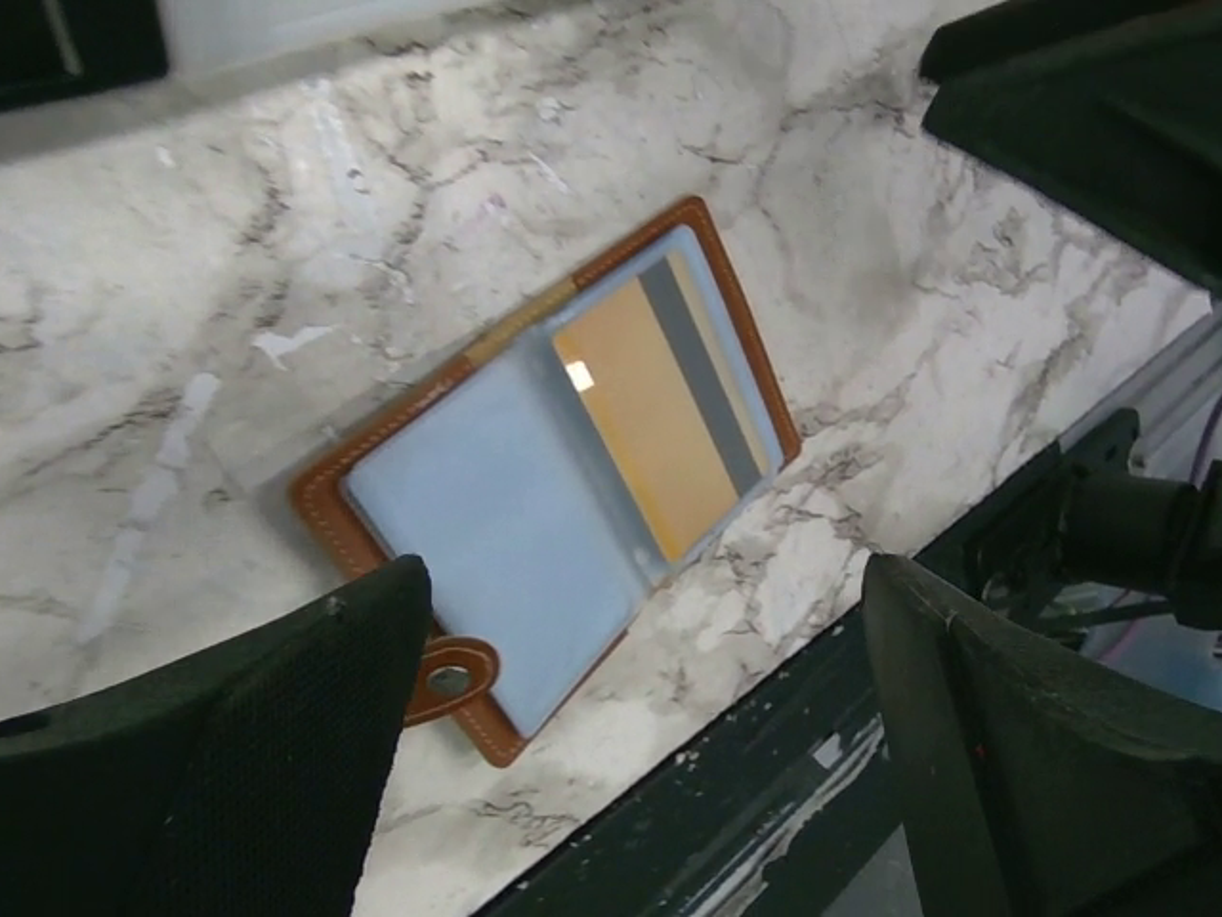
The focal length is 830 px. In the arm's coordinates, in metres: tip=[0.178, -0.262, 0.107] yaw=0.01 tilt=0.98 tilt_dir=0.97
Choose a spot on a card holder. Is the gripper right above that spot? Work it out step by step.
Card holder: at (537, 478)
Where the gripper would land: (442, 510)
Gap right in the image ~ 0.029 m
Gap up in the image ~ 0.005 m
Image right, in the arm's axes = (cos(yaw), sin(yaw)) = (cos(0.01), sin(0.01)) = (1.000, 0.010)
Image up, in the arm's axes = (-sin(yaw), cos(yaw)) = (-0.010, 1.000)
Move = gap right * image right + gap up * image up = 0.029 * (1.000, 0.010) + 0.005 * (-0.010, 1.000) = (0.029, 0.005) m
Goal = tip + move = (0.178, -0.262) + (0.029, 0.005) = (0.207, -0.257) m
Length of the move = sqrt(0.029**2 + 0.005**2) = 0.029 m
Lined up (within 0.02 m)? 0.029 >= 0.02, so no
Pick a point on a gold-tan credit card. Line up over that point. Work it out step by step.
Gold-tan credit card: at (636, 411)
Where the gripper would land: (442, 510)
Gap right in the image ~ 0.064 m
Gap up in the image ~ 0.022 m
Image right, in the arm's axes = (cos(yaw), sin(yaw)) = (cos(0.01), sin(0.01)) = (1.000, 0.010)
Image up, in the arm's axes = (-sin(yaw), cos(yaw)) = (-0.010, 1.000)
Move = gap right * image right + gap up * image up = 0.064 * (1.000, 0.010) + 0.022 * (-0.010, 1.000) = (0.064, 0.023) m
Goal = tip + move = (0.178, -0.262) + (0.064, 0.023) = (0.242, -0.239) m
Length of the move = sqrt(0.064**2 + 0.023**2) = 0.068 m
Lined up to begin with (within 0.02 m)? 0.068 >= 0.02, so no
